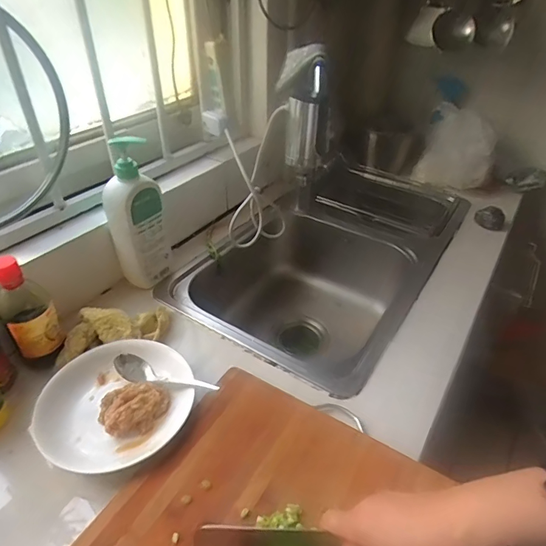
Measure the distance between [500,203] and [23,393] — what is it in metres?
1.238

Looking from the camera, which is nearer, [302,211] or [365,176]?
[302,211]

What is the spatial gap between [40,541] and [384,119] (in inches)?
55.87

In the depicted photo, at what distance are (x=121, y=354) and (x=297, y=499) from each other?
32.3cm

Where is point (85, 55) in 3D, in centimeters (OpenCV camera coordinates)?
(-31.6, -36.7, 69.5)

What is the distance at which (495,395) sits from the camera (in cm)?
149.8

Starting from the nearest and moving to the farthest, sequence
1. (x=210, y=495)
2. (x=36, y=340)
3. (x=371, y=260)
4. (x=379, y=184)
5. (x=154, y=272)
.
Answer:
(x=210, y=495) → (x=36, y=340) → (x=154, y=272) → (x=371, y=260) → (x=379, y=184)

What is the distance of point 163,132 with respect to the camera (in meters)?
0.869

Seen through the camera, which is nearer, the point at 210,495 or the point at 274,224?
the point at 210,495

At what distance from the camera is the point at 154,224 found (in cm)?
73.3

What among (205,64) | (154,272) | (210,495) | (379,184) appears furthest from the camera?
(379,184)

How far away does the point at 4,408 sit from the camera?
57.8 cm

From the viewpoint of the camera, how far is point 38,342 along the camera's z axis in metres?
0.600

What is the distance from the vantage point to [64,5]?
63.4cm

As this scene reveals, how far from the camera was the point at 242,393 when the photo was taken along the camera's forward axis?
572mm

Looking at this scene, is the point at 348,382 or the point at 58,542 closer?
the point at 348,382

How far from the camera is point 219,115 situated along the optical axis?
909mm

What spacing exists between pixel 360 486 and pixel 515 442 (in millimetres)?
1292

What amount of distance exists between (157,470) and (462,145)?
3.669ft

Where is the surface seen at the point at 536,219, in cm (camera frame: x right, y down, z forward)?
(77.1, -15.7, 120.5)

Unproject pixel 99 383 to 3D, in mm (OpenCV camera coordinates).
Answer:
(-256, 164, 608)

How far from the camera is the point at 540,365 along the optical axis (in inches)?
56.47

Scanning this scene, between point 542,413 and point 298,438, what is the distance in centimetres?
132.8
